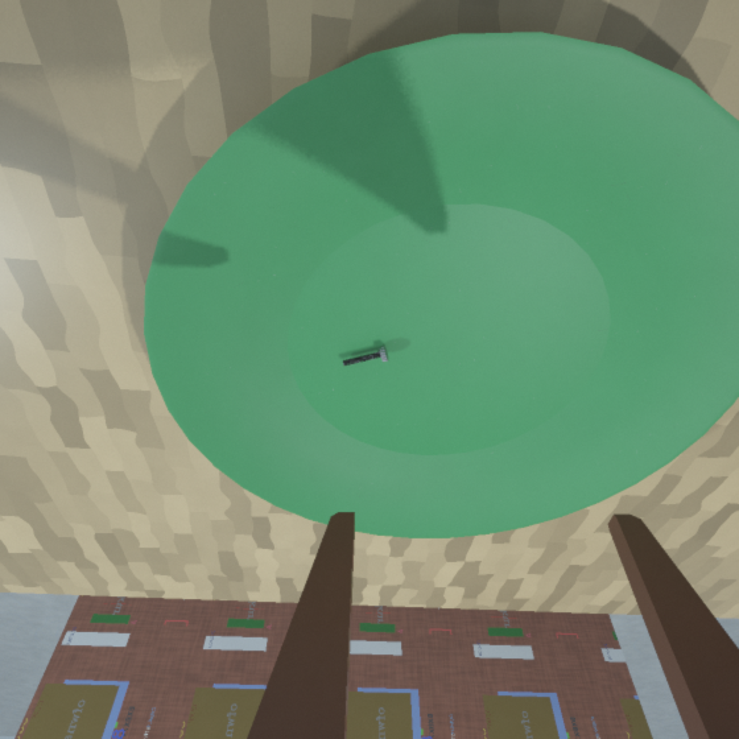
Relative to the camera, pixel (x=614, y=702) sits at a depth of fifty-six centimetres.
Comparing how far pixel (x=690, y=454) and the bolt at (x=368, y=356) are from the camera, the farther is pixel (x=690, y=454).
Of the two, pixel (x=415, y=663) and pixel (x=351, y=313), the one nearest the camera is pixel (x=351, y=313).
The plate at (x=475, y=276) lies at a distance from the bolt at (x=368, y=356) of about six centimetres.
Between the plate at (x=475, y=276) and pixel (x=123, y=727), the one that lies farther from the camera is pixel (x=123, y=727).
Relative to the camera, pixel (x=605, y=504) sits at a depth of thirty centimetres.
In camera coordinates, pixel (x=541, y=219) has a depth of seventeen centimetres.
